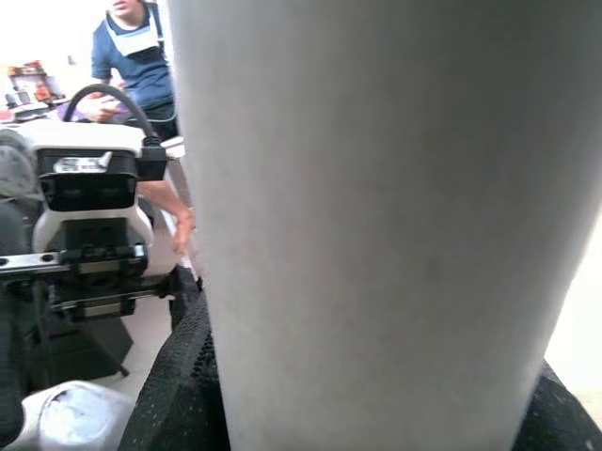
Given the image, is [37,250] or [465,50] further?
[37,250]

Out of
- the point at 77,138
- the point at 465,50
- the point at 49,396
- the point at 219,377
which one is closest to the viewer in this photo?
the point at 465,50

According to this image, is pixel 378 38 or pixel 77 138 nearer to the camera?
pixel 378 38

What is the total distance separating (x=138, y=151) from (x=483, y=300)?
0.19m

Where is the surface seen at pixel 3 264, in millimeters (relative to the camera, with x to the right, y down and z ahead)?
(-140, 20, 178)

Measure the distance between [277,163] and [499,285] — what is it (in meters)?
0.03

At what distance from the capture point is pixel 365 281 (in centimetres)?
4.9

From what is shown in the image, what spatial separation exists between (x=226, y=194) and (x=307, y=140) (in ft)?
0.04

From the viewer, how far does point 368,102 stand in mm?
42

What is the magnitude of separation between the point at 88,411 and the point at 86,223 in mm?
268

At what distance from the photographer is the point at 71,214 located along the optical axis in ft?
0.60

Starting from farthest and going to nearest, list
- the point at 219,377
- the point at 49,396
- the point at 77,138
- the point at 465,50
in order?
the point at 49,396 → the point at 77,138 → the point at 219,377 → the point at 465,50

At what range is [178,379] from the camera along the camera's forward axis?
60 millimetres

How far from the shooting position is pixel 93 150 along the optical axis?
173 mm

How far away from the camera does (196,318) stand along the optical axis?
0.235ft

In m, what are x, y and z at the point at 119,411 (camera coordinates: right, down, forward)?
(-0.177, 0.184, 0.369)

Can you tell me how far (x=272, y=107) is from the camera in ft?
0.14

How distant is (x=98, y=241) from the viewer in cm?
18.9

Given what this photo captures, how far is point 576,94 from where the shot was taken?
1.65 inches

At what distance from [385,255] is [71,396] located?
1.404 feet

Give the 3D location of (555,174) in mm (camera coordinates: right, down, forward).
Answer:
(30, -6, 45)

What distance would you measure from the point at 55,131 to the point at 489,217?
0.18 meters

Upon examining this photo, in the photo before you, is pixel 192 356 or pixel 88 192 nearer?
pixel 192 356
